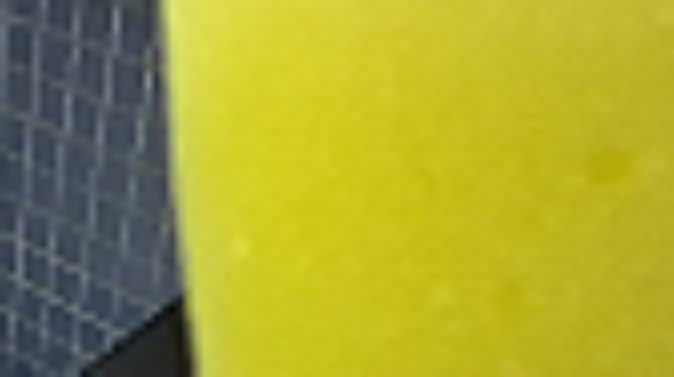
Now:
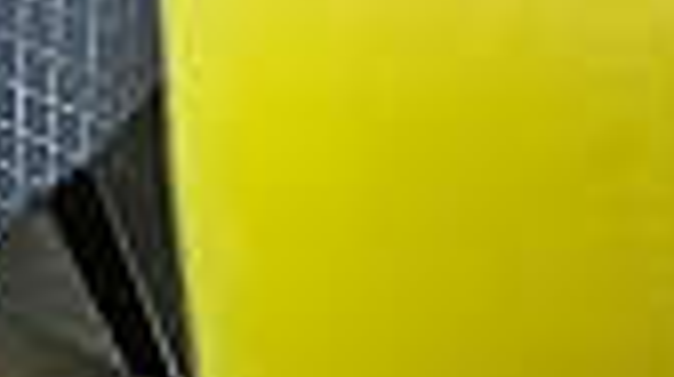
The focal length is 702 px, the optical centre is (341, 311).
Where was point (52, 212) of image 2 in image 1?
out of view
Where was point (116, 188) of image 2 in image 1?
out of view
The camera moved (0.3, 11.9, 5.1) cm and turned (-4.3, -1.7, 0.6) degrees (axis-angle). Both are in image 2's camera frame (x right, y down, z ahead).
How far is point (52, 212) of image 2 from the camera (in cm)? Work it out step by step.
Same point in image 1: out of view, so can't triangulate
Estimated depth ≈ 49.1 cm
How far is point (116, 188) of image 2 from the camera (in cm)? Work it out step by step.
Same point in image 1: out of view, so can't triangulate
Estimated depth ≈ 50.7 cm
